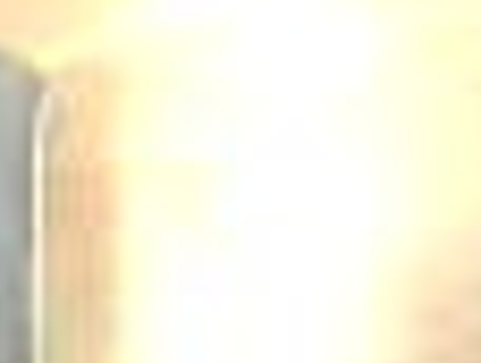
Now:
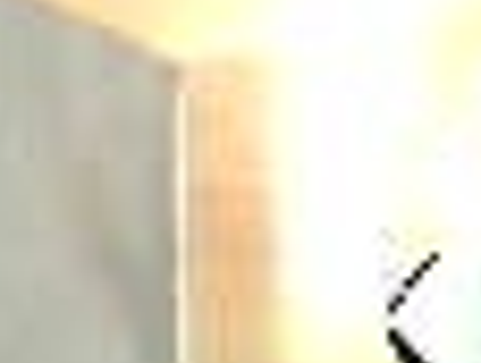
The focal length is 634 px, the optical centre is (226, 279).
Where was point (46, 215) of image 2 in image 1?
out of view
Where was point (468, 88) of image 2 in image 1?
[274, 57]
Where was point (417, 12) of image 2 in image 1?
[235, 4]
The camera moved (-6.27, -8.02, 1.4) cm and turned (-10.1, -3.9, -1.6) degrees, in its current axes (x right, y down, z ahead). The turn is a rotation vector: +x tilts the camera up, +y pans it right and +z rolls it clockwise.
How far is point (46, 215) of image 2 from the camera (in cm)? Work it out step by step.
Same point in image 1: out of view, so can't triangulate
Depth by eye ≈ 28.5 cm
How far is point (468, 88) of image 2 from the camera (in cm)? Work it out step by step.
Same point in image 1: (274, 57)
Lens distortion: too large to triangulate
Depth by eye ≈ 27.8 cm
